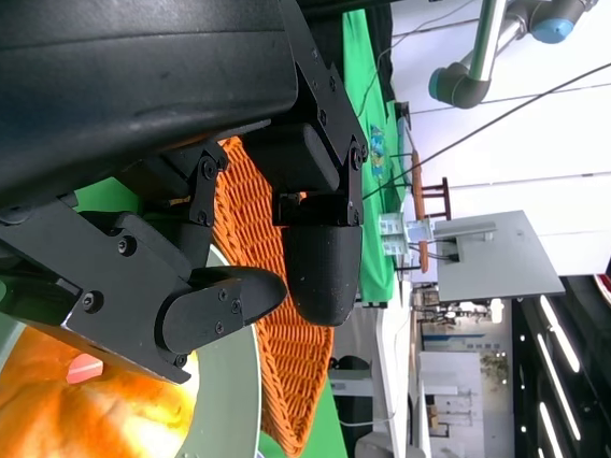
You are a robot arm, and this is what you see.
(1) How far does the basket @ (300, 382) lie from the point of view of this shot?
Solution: 443mm.
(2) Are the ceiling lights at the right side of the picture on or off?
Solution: The ceiling lights are on.
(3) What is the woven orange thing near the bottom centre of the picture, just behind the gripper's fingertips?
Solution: It is a wicker basket.
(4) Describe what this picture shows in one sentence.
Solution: A black robot gripper reaches over a green-covered table with an orange wicker basket and a pale round container holding a shiny orange object, with a large indoor workspace behind, all seen turned on its side.
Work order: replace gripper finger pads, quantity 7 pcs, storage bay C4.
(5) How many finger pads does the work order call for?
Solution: The work order calls for 7 pcs.
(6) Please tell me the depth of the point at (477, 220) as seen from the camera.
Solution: 1561mm.
